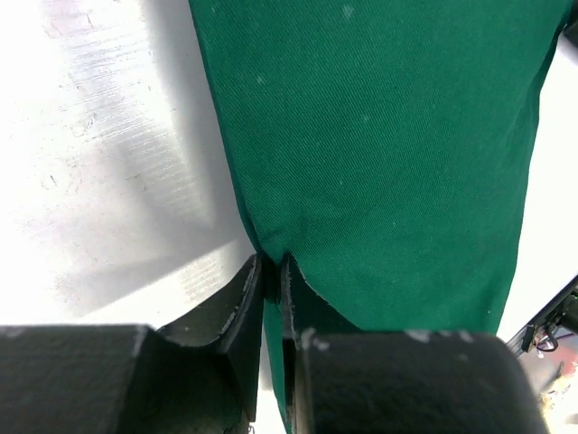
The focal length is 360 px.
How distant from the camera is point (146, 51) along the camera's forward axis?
11.3 centimetres

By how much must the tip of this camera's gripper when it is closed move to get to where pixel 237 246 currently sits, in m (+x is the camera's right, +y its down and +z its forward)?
(-0.018, -0.005, 0.014)

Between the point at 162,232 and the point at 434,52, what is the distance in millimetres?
141

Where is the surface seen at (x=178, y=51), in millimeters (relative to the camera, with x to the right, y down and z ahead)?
(-37, -57, 118)

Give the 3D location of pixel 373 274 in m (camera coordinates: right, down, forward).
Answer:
(0.047, 0.029, 0.195)

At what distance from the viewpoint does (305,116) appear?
0.141 meters

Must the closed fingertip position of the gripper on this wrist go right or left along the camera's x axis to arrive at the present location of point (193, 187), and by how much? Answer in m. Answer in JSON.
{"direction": "left", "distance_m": 0.032}

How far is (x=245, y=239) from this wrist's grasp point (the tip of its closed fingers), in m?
0.023

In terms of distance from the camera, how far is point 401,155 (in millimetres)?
170

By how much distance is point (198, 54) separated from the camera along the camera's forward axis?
12.2 cm

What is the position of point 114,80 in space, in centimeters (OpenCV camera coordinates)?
(-5.5, -4.4, 11.1)

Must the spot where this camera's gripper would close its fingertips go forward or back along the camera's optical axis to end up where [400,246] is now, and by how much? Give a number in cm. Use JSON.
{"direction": "forward", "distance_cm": 4.6}

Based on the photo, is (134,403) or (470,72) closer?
(134,403)

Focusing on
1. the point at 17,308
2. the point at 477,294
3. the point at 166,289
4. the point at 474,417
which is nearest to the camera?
the point at 474,417

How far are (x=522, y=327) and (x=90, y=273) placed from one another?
552mm

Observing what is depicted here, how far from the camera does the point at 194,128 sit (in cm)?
13.2

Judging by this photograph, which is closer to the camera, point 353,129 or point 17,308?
point 17,308

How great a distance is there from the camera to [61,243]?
0.121 m

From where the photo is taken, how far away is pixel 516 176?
22.9cm

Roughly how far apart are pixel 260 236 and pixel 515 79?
0.522ft

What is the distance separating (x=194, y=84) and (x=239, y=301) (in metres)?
0.079

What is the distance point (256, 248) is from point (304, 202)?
0.094ft

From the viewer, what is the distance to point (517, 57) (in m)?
0.180

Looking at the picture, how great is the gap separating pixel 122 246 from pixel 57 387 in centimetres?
11.2

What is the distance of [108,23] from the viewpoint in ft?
0.344

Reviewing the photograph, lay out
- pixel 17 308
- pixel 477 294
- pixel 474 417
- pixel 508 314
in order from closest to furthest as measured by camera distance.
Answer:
1. pixel 474 417
2. pixel 17 308
3. pixel 477 294
4. pixel 508 314

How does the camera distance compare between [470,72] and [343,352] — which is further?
[470,72]
